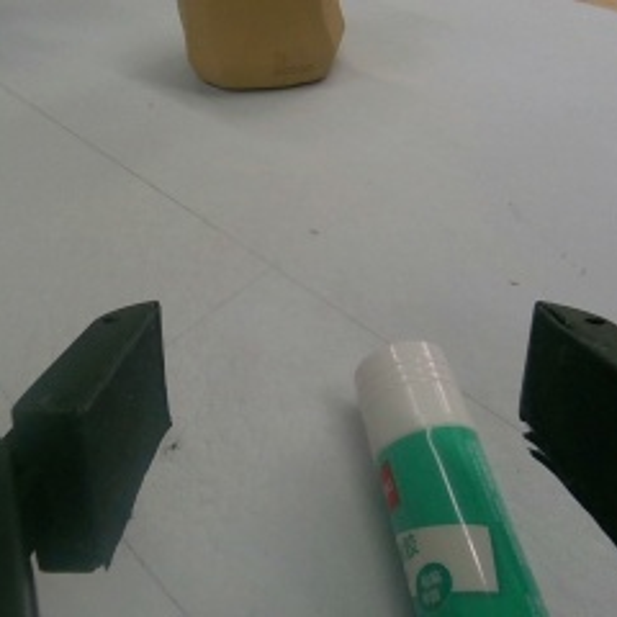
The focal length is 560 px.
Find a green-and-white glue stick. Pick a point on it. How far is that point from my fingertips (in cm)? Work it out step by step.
Where the fingertips would meet: at (338, 340), depth ≈ 11.2 cm
Green-and-white glue stick: at (438, 497), depth ≈ 11.9 cm
Forward = object depth − fingertip depth = 11.9 − 11.2 = 0.7 cm
Right of the fingertips ≈ 2.2 cm
Down from the fingertips ≈ 3.4 cm
Straight-line distance = √(forward² + right² + down²) = √(0.7² + 2.2² + 3.4²) = 4.1 cm
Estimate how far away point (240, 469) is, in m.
0.15
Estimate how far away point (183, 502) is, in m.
0.14
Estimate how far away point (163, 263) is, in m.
0.20
